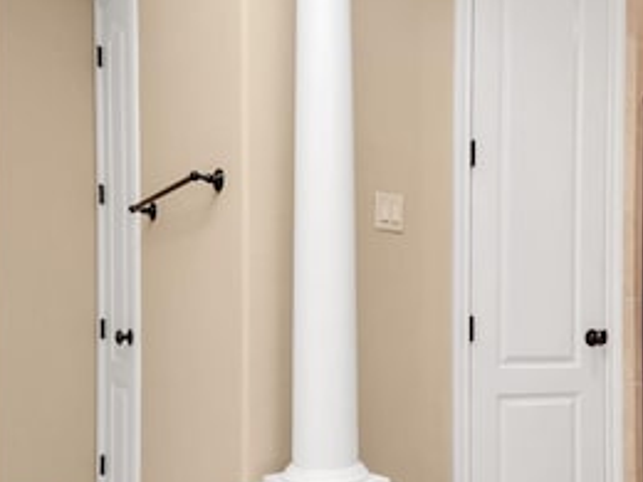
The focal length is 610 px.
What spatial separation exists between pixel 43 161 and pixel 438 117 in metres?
1.73

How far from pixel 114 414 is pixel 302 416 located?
1465mm

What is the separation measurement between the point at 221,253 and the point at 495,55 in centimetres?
119

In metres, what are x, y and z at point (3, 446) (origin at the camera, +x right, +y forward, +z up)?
(-1.31, 2.56, -0.87)

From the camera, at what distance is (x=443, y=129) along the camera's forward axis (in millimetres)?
2062

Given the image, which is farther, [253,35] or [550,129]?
[550,129]

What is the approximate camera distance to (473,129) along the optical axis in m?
2.10

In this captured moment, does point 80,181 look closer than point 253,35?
No

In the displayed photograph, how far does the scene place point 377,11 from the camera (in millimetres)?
1982

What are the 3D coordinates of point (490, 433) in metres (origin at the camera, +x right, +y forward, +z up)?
(0.59, 2.00, -0.67)

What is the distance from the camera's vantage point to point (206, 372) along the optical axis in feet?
5.82

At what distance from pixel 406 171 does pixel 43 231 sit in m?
1.66

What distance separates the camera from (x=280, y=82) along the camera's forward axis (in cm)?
167

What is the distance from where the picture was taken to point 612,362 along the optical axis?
2.14 meters

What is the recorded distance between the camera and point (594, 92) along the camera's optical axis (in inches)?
89.0

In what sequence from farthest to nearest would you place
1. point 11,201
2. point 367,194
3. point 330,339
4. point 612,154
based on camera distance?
point 11,201 > point 612,154 > point 367,194 > point 330,339

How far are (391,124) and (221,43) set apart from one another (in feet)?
1.82

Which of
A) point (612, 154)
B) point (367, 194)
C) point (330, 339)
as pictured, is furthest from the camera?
point (612, 154)

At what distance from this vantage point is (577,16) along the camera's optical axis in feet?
7.48

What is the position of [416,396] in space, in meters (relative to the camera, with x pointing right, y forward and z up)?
(0.32, 1.92, -0.52)

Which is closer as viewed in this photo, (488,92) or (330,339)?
(330,339)

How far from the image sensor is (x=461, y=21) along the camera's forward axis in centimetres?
213

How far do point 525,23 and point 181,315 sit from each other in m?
1.55
